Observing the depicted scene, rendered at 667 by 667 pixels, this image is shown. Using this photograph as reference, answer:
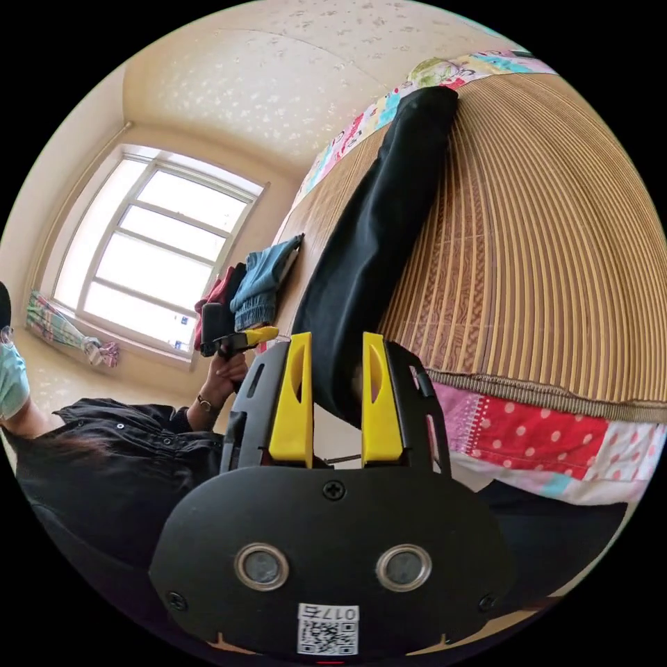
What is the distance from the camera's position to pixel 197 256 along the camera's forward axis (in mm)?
1418

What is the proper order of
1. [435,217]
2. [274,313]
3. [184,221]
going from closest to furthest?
[435,217] < [274,313] < [184,221]

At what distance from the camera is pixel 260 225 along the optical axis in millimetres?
1514

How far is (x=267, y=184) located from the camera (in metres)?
1.441

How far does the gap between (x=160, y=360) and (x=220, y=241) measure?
1201mm

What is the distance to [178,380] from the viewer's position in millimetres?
1340

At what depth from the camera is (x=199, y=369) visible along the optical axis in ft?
4.673

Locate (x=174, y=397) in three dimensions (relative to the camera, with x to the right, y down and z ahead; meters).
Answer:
(-1.362, 0.486, 1.316)

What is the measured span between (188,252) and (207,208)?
0.493 meters

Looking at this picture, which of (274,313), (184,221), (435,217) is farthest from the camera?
(184,221)

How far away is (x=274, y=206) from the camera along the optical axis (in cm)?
153.3

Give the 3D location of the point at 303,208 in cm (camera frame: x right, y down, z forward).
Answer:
(-13.4, -65.0, 81.7)

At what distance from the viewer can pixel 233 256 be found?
146.6 cm

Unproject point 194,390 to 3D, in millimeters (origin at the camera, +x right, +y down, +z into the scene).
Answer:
(-1195, 428, 1416)

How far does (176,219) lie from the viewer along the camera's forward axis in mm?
1250

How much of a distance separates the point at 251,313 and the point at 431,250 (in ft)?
1.598

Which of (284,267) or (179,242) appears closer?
(284,267)

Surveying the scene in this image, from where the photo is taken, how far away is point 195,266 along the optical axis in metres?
1.436

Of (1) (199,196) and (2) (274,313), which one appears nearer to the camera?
(2) (274,313)

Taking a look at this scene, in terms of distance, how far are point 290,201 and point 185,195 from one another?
1.076 meters

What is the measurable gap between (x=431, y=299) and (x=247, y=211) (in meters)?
2.020

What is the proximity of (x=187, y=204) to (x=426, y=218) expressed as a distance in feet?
7.171

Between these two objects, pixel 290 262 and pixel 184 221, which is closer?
pixel 290 262
